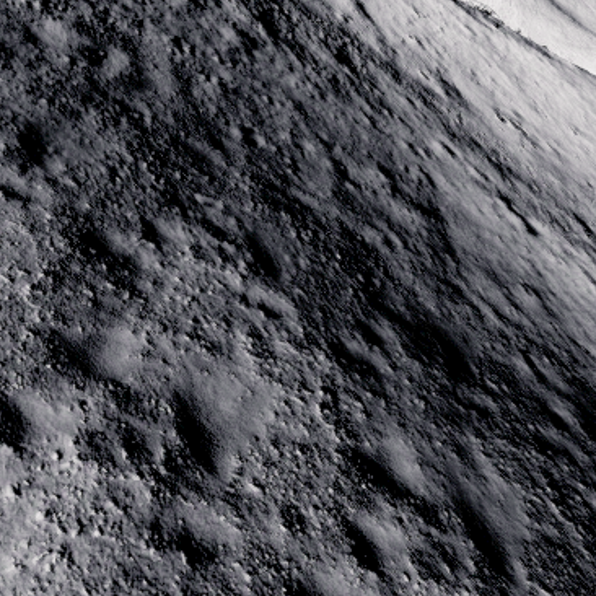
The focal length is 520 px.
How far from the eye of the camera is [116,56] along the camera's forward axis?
12.7m

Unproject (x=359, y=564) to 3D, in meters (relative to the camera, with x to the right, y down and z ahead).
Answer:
(0.70, 3.06, 5.68)

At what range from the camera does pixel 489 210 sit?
18.1 m

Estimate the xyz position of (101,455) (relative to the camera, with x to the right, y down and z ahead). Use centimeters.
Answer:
(-211, 171, 554)

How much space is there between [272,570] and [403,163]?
14.4m

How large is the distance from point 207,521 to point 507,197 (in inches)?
720

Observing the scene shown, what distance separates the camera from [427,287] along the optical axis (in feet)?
38.9

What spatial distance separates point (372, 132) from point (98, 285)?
12.8 m

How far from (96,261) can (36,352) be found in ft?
6.38

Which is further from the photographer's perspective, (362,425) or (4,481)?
(362,425)

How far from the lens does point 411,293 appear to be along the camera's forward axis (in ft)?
37.0

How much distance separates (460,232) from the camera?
15.4m

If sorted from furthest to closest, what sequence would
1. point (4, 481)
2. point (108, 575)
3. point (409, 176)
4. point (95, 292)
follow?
point (409, 176) → point (95, 292) → point (4, 481) → point (108, 575)

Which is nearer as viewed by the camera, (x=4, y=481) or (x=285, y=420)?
(x=4, y=481)

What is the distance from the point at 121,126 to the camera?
10.7m

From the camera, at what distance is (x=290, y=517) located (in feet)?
19.1

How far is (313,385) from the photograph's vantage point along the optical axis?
7.62 metres

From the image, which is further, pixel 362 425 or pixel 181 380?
pixel 362 425

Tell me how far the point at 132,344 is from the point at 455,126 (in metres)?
20.2

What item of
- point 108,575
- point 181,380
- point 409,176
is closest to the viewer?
point 108,575

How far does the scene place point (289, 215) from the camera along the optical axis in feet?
37.0

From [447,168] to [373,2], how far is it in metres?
14.2

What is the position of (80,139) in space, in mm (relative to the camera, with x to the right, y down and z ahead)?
(-3868, -2778, 9782)
